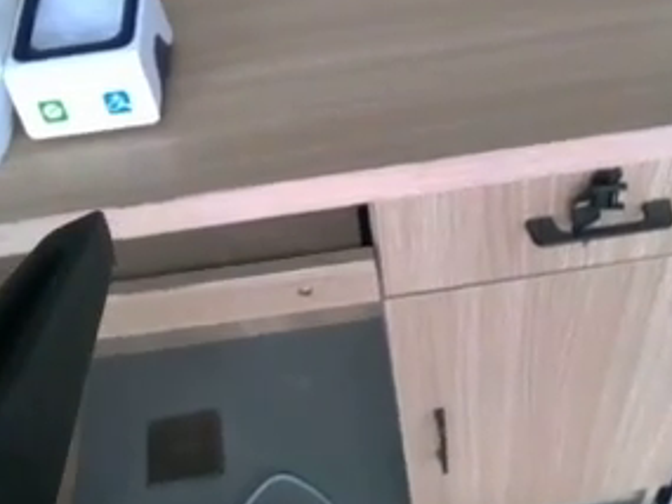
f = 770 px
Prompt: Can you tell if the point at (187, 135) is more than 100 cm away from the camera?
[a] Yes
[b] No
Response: b

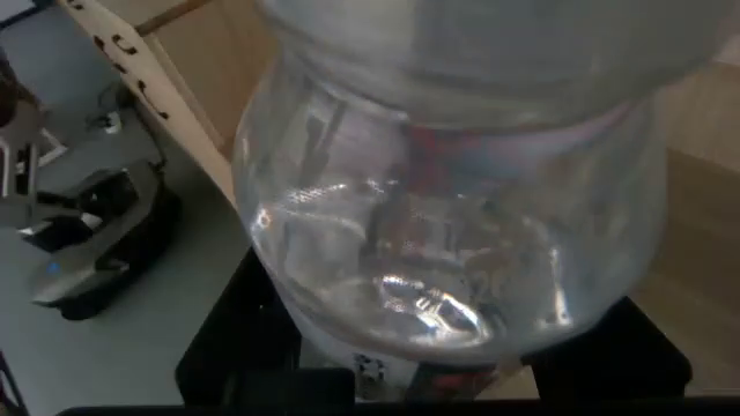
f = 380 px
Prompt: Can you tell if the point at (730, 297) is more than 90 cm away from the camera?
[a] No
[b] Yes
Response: a

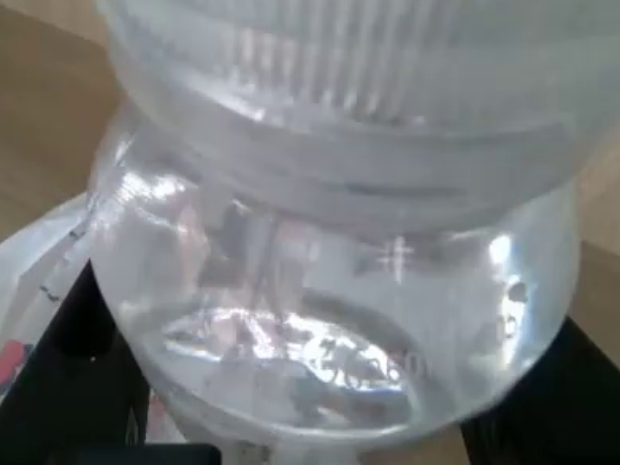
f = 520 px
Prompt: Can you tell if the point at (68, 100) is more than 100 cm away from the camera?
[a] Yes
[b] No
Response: b

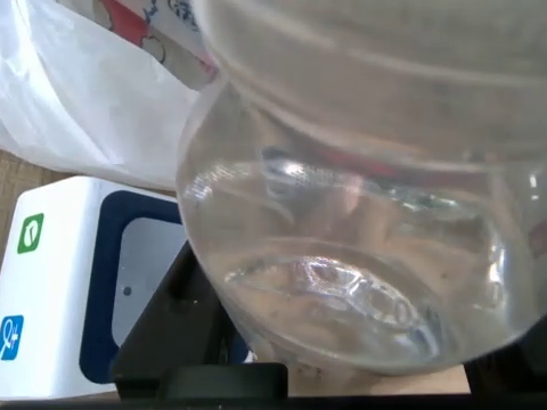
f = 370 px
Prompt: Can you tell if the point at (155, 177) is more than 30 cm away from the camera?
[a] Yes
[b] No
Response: b

